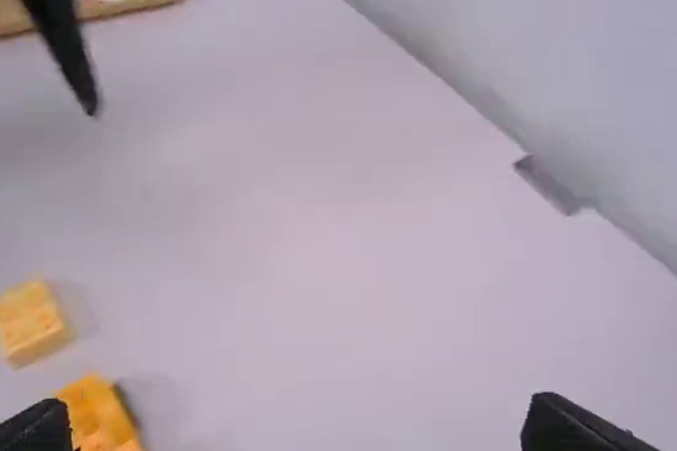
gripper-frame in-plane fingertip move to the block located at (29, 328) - Left: 144mm; down: 76mm
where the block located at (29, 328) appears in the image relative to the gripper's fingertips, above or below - Above
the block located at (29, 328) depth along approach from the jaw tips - 138mm
